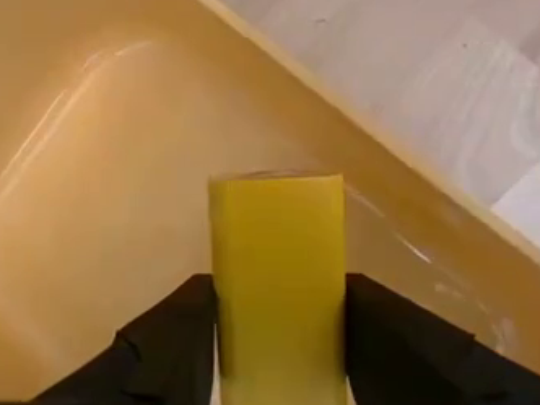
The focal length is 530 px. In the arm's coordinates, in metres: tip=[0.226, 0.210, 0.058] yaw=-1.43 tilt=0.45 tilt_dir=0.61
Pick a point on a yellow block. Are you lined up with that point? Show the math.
Yellow block: at (275, 282)
Spot straight below the gripper: (284, 292)
Gap right in the image ≈ 0.001 m
Gap up in the image ≈ 0.004 m
Image right, in the arm's axes = (cos(yaw), sin(yaw)) = (cos(-1.43), sin(-1.43)) = (0.140, -0.990)
Image up, in the arm's axes = (-sin(yaw), cos(yaw)) = (0.990, 0.140)
Move = gap right × image right + gap up × image up = 0.001 × (0.140, -0.990) + 0.004 × (0.990, 0.140) = (0.004, 0.000) m
Goal = tip + move = (0.226, 0.210) + (0.004, 0.000) = (0.230, 0.210) m
Distance to move = √(0.004² + 0.000²) = 0.004 m
Lined up (within 0.02 m)? 0.004 < 0.02, so yes
